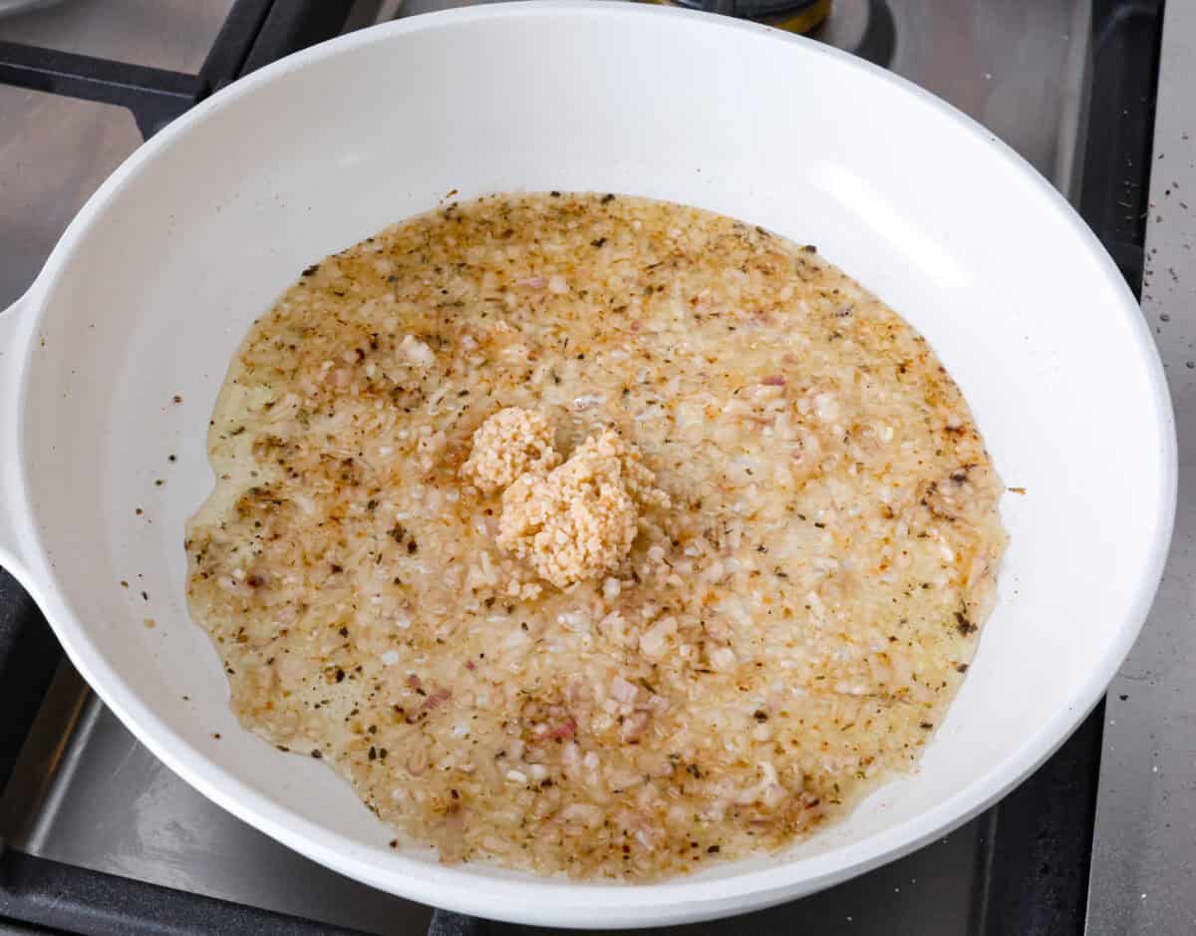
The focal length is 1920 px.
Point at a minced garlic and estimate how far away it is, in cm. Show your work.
Location: (576, 511)
Edges: (520, 558), (639, 461)
Size in pixels = √((639 − 520)² + (558 − 461)²) = 154 px
Physical size ≈ 3.6 cm
Distance = focal length × physical size / size in pixels = 1920 × 3.6 / 154 = 44.9 cm
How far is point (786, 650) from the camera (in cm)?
45.1
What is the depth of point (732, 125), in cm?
52.0
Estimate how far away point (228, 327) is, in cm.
50.3
